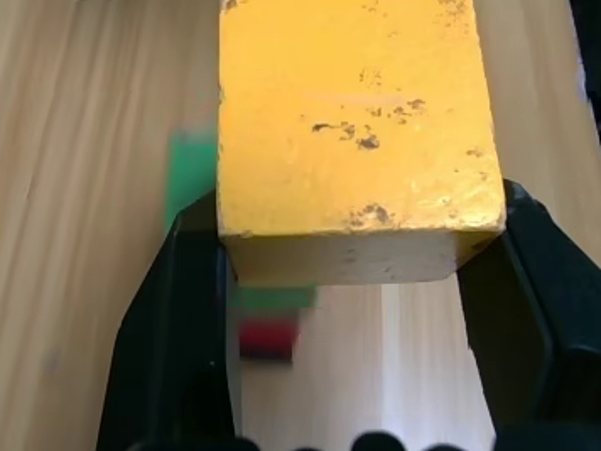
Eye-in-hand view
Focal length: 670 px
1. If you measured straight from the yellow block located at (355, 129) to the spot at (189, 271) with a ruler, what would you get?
About 3.2 cm.
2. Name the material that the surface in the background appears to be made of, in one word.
Wood
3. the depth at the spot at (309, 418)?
About 22.7 cm.
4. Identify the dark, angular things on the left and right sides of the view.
They are the fingers of a gripper.
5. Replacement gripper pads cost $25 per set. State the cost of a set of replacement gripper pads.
$25 per set
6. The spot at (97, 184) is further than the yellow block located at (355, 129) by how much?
About 15.7 cm.
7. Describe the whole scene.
A pair of black gripper fingers holds a worn yellow block close to the camera. Behind it, blurry green and red objects rest on a light wood-grain surface.
